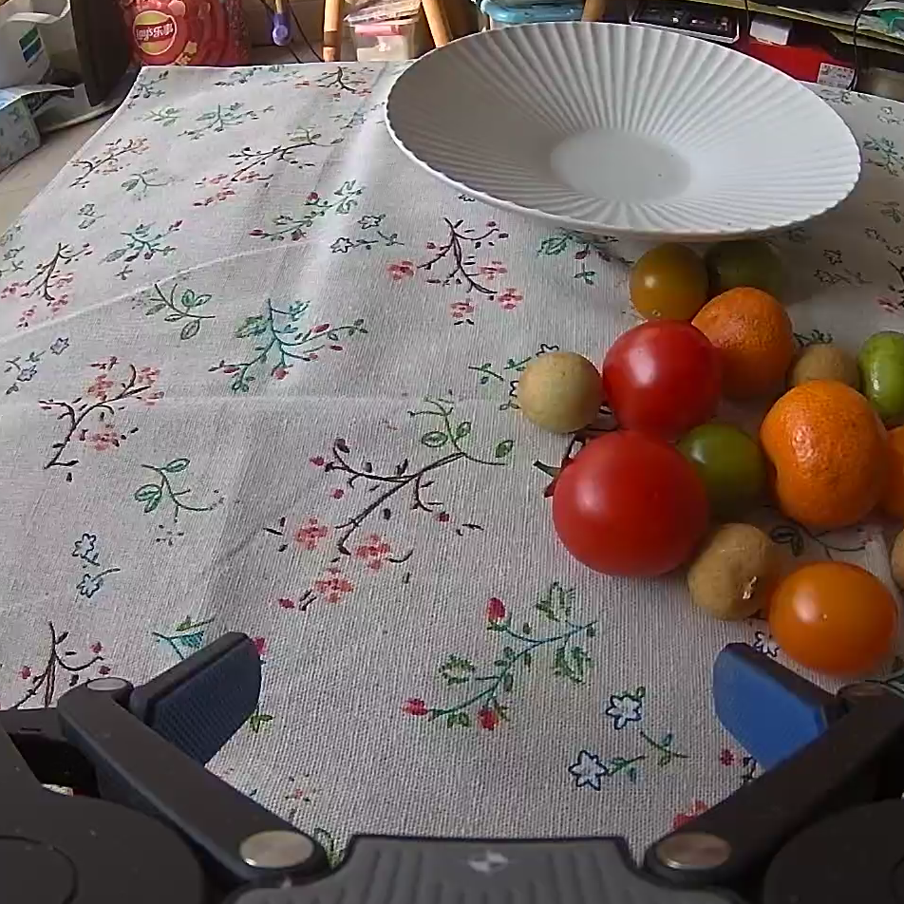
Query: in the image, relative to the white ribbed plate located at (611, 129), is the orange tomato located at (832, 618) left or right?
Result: right
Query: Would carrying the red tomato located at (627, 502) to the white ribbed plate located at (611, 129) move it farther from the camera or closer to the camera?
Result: farther
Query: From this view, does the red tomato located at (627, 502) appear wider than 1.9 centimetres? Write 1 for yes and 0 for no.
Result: 1
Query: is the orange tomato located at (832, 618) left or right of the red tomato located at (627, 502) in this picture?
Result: right
